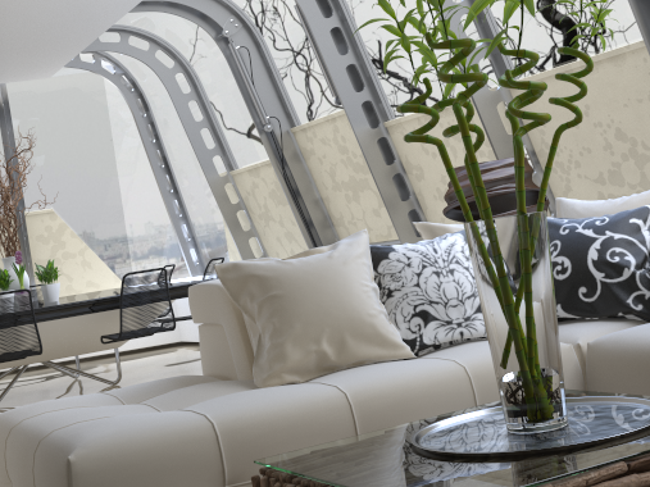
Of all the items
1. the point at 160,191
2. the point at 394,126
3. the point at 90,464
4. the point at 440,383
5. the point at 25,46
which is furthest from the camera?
the point at 160,191

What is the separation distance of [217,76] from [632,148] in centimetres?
518

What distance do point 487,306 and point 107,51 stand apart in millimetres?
9641

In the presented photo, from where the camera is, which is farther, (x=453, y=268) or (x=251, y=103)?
(x=251, y=103)

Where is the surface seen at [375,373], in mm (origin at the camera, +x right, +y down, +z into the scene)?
(167, 434, 3820)

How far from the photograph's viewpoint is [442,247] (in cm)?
436

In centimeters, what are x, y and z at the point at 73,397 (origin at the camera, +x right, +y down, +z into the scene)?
(-96, 59, 436)

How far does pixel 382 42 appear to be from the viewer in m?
8.16

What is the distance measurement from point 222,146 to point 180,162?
4.33ft

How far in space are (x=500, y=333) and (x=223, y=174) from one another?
28.8ft

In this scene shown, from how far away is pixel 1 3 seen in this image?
781cm

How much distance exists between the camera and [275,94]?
384 inches

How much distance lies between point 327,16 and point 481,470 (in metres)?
6.43

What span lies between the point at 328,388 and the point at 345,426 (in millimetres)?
143

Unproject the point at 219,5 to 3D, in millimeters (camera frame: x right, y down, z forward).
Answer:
(-891, -2016, 9561)

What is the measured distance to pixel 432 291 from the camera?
13.8 feet

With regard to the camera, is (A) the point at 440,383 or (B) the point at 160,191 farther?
(B) the point at 160,191

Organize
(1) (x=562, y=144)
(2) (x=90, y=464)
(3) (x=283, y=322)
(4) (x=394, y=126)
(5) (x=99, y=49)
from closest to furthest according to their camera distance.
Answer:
(2) (x=90, y=464), (3) (x=283, y=322), (1) (x=562, y=144), (4) (x=394, y=126), (5) (x=99, y=49)

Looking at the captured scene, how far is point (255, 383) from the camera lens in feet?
13.1

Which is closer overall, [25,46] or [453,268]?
[453,268]

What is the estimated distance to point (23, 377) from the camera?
11.6m

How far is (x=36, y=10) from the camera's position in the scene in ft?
26.9

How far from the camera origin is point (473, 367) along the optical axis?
12.7 ft
